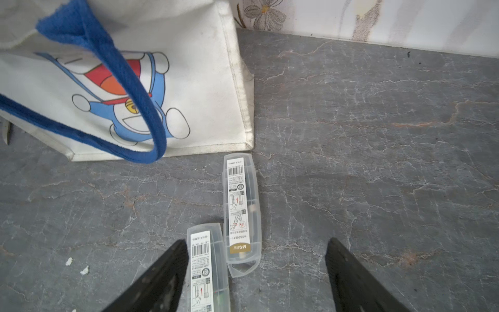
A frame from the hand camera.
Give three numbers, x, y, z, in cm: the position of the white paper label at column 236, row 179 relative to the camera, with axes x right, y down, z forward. (-2.2, 3.5, 24.1)
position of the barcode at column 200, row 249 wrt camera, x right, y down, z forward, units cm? (-6.4, 11.1, 21.4)
